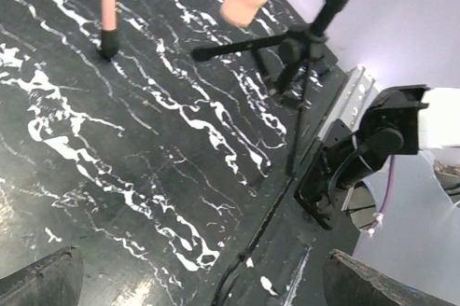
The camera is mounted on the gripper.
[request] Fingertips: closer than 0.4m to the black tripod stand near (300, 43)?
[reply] yes
